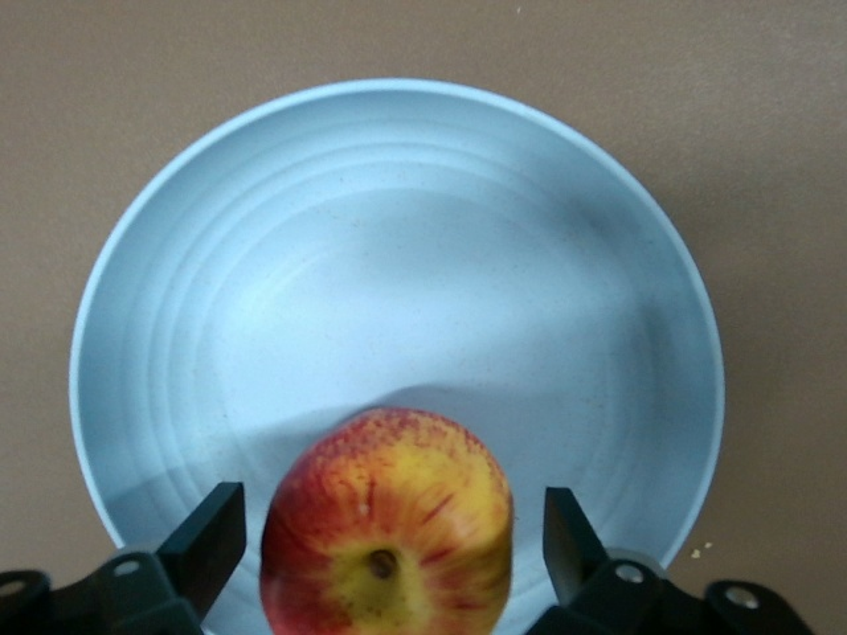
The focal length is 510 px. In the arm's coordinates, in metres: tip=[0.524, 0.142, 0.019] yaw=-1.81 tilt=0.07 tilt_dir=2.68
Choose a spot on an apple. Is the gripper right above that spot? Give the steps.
Apple: at (387, 524)
Going straight down, the gripper lands at: (395, 517)
Gap right in the image ≈ 0.002 m
Gap up in the image ≈ 0.020 m
Image right, in the arm's axes = (cos(yaw), sin(yaw)) = (cos(-1.81), sin(-1.81)) = (-0.237, -0.972)
Image up, in the arm's axes = (-sin(yaw), cos(yaw)) = (0.972, -0.237)
Move = gap right × image right + gap up × image up = 0.002 × (-0.237, -0.972) + 0.020 × (0.972, -0.237) = (0.019, -0.007) m
Target = tip + move = (0.524, 0.142) + (0.019, -0.007) = (0.543, 0.135) m
Distance to move = √(0.019² + (-0.007)²) = 0.02025 m
Lined up (within 0.02 m)? 0.02025 ≥ 0.02, so no
